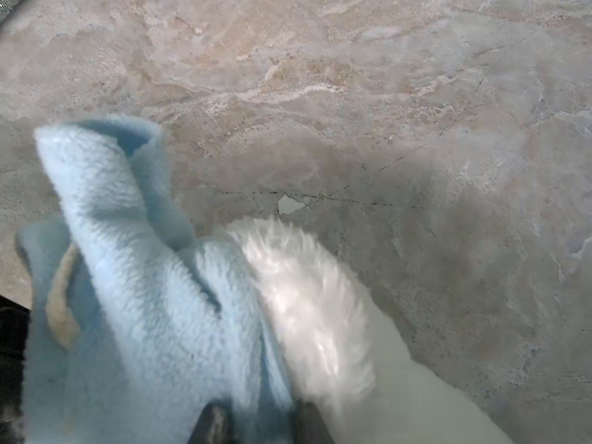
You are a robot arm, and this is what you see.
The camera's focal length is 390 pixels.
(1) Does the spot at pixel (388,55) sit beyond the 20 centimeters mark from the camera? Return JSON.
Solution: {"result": true}
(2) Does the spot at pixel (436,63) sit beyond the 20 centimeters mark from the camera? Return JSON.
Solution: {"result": true}
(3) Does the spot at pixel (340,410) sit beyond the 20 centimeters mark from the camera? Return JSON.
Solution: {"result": false}
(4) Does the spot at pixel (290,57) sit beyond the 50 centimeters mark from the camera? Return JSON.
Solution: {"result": false}
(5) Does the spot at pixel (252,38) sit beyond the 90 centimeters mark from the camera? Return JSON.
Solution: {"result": false}
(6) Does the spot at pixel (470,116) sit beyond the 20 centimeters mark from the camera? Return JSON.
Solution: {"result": true}
